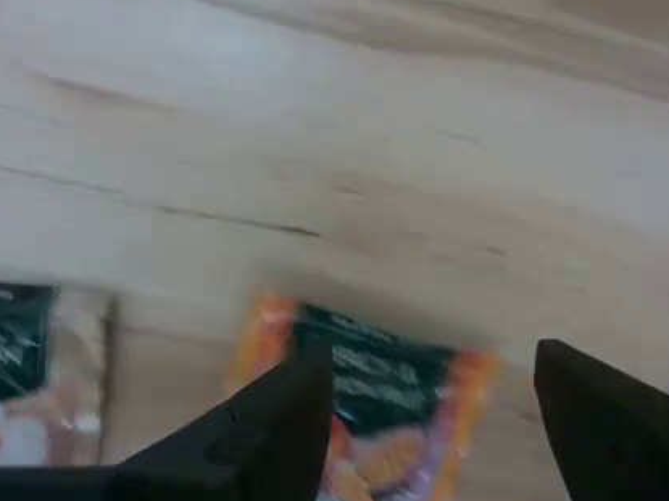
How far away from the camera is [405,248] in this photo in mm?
131

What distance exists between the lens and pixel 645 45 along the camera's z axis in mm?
124

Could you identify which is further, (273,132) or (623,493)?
(273,132)

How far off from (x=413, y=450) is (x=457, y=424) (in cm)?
1.4

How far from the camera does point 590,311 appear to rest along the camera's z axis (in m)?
0.134

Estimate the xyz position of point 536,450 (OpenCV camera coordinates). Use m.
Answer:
(0.057, 0.056, 0.140)

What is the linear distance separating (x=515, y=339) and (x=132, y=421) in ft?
0.329

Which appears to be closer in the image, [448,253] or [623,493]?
[623,493]

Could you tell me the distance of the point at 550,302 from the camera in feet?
0.439

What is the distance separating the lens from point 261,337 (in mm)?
133

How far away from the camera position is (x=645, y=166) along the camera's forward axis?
0.422 ft

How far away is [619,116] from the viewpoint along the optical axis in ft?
0.416

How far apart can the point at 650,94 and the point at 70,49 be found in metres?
0.138

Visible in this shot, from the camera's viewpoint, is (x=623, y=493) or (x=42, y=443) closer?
(x=623, y=493)

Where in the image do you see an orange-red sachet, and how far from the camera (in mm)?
[384, 409], 136 mm

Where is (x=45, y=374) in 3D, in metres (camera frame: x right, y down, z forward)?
(-0.069, 0.030, 0.133)

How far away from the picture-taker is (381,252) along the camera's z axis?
131mm

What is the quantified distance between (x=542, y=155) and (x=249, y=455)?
0.103 meters
